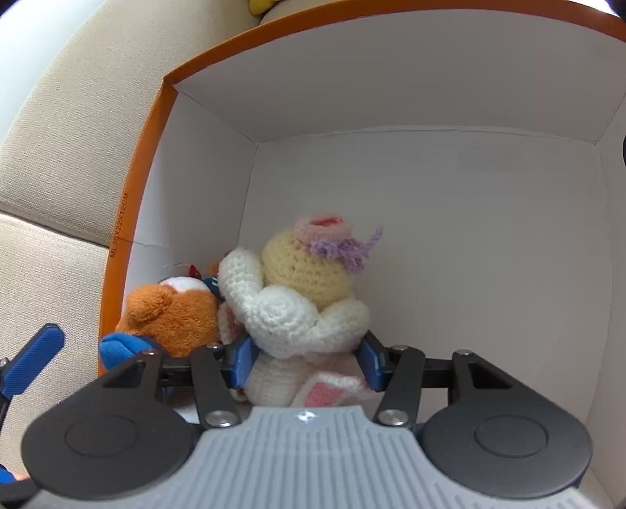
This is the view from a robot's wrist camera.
Input: Camera distance of point (502, 52), in millimeters?
Output: 108 millimetres
Input: Estimate depth: point (430, 205). (in millimeters)
Output: 174 millimetres
Input: what's the real distance point (168, 136) to point (551, 175)
(in millimeters)
Output: 267 millimetres
Input: How far back from the lens is point (551, 175), in millimeters?
Output: 135 millimetres
Input: How far from the camera would you say point (423, 188) is, in millimeters?
Output: 178 millimetres
Input: Is point (168, 136) farther from the camera than point (263, 230)?
Output: no
